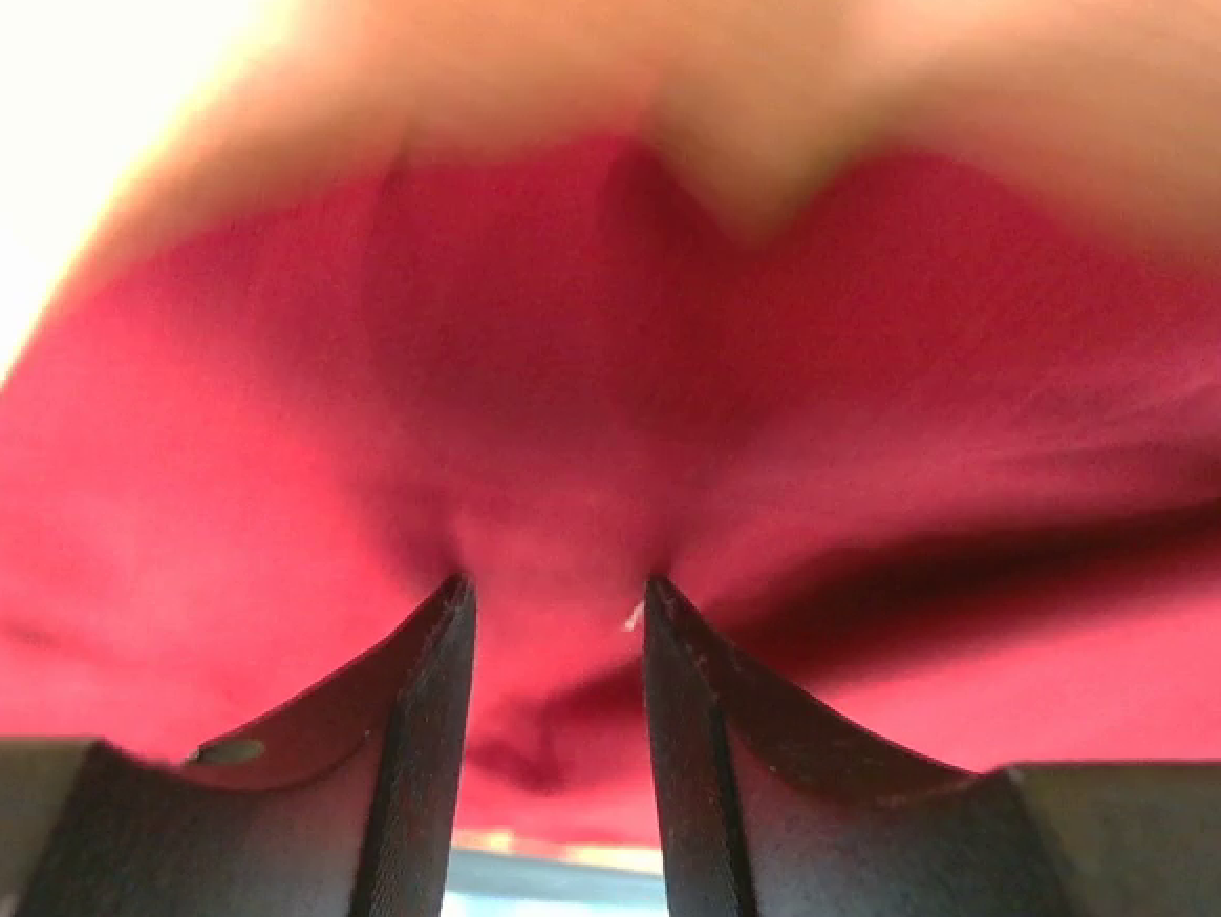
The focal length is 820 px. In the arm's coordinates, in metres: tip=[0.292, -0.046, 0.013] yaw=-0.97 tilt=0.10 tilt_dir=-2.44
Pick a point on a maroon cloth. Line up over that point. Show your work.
Maroon cloth: pixel (911, 437)
Spot straight below the gripper: (557, 586)
Offset right in the image ~ 0.047 m
Offset up in the image ~ 0.048 m
Image right, in the arm's axes = (cos(yaw), sin(yaw)) = (cos(-0.97), sin(-0.97)) = (0.565, -0.825)
Image up, in the arm's axes = (-sin(yaw), cos(yaw)) = (0.825, 0.565)
Move = offset right * image right + offset up * image up = 0.047 * (0.565, -0.825) + 0.048 * (0.825, 0.565) = (0.066, -0.012) m
Goal = tip + move = (0.292, -0.046) + (0.066, -0.012) = (0.358, -0.058) m
Length of the move = sqrt(0.066**2 + (-0.012)**2) = 0.067 m
Already lined up (within 0.02 m)? 0.067 >= 0.02, so no
